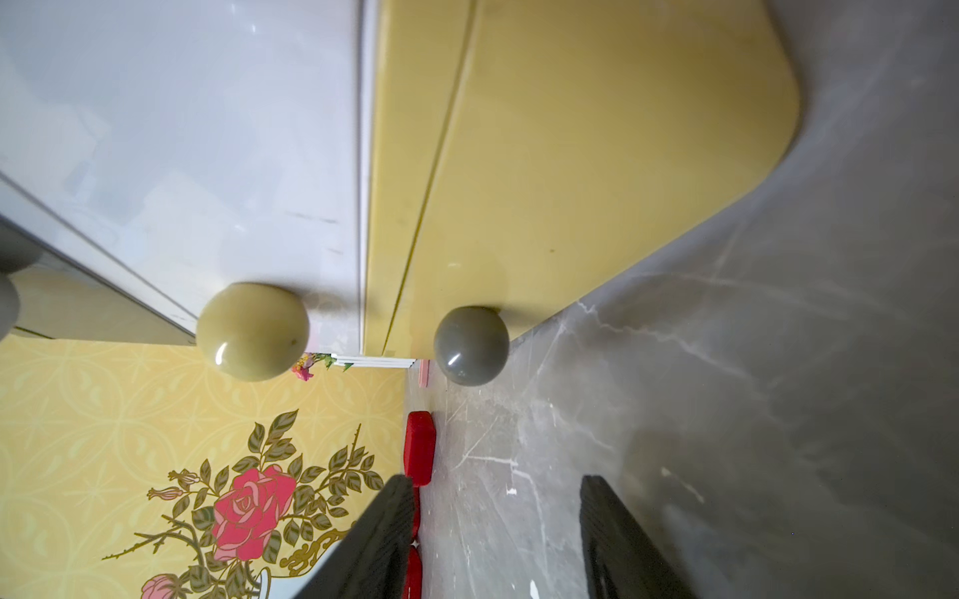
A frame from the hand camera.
Query: Side of the yellowish knob with respect to the end effector: left or right?
Result: left
Query: How far into the scene is the yellowish knob, counting from the camera? Roughly is fine.
Result: 4 inches
